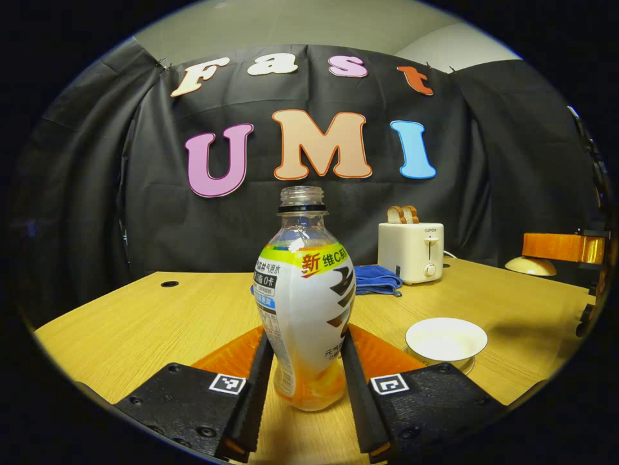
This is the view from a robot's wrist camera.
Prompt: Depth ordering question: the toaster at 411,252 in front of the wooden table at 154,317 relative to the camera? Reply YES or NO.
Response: NO

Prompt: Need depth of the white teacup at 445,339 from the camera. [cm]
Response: 14.7

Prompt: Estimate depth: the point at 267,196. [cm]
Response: 70.3

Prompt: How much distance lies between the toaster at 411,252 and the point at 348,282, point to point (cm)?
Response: 41.9

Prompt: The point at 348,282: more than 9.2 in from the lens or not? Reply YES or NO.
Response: NO

